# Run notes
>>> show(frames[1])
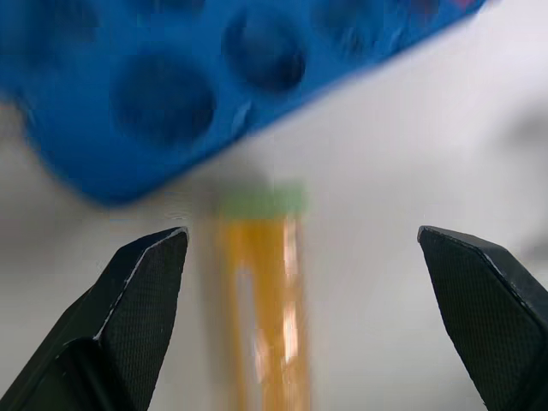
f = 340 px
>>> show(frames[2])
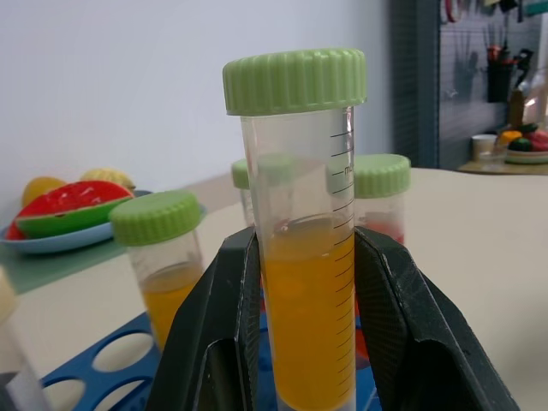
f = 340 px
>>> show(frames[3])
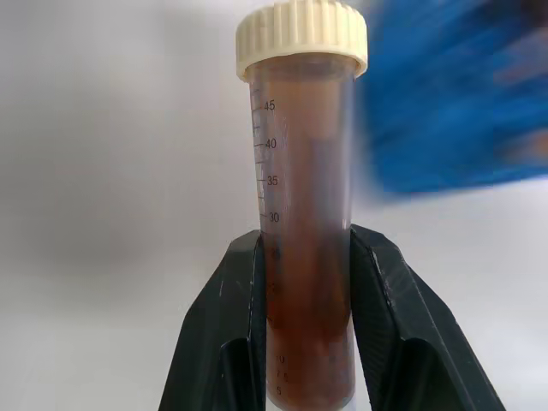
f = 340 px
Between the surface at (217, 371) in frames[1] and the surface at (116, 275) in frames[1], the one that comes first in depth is the surface at (116, 275) in frames[1].
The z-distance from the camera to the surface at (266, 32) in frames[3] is 7.2 cm.
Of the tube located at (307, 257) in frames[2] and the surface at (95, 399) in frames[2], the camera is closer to the tube located at (307, 257) in frames[2].
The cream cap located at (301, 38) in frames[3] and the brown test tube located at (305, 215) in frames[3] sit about 3.8 cm from each other.
